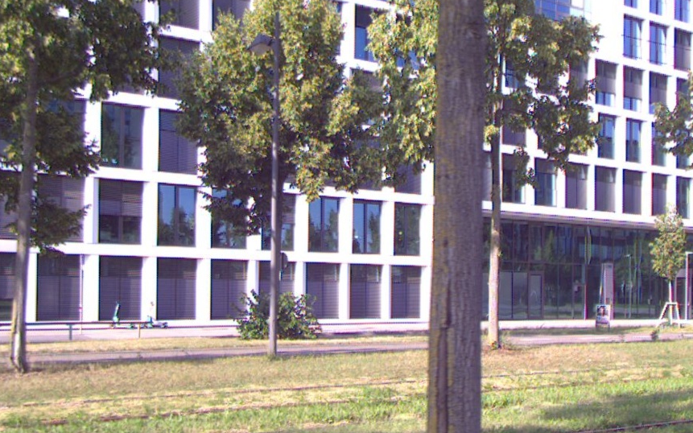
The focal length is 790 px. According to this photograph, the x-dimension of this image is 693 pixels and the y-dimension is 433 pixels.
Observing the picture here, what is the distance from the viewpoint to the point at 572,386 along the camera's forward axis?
35.4 ft

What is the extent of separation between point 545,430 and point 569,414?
914 millimetres

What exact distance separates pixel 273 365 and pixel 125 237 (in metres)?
25.7

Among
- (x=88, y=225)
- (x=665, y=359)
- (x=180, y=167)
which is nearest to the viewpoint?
(x=665, y=359)

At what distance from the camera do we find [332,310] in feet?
140

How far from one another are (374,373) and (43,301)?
26.3m

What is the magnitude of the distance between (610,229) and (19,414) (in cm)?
5341

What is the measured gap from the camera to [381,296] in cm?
4388

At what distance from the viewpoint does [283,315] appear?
2616cm

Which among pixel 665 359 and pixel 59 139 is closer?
pixel 665 359

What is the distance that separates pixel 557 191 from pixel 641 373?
4006 cm

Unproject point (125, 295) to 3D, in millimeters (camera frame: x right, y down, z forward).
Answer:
(-10372, 3575, 36795)

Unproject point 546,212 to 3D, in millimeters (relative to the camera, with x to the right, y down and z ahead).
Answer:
(13006, -213, 51934)

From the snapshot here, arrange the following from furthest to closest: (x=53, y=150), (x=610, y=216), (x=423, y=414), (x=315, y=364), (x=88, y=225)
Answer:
(x=610, y=216)
(x=88, y=225)
(x=53, y=150)
(x=315, y=364)
(x=423, y=414)

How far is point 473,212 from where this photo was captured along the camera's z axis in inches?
123

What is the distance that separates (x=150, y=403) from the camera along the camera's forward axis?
9169 millimetres

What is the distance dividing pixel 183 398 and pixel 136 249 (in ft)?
93.8

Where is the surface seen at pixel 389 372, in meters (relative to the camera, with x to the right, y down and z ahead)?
(0.70, 2.45, 12.81)

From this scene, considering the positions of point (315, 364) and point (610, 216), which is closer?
point (315, 364)

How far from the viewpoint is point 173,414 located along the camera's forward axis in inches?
326

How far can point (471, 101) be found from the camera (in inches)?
123

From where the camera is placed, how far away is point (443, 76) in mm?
3136
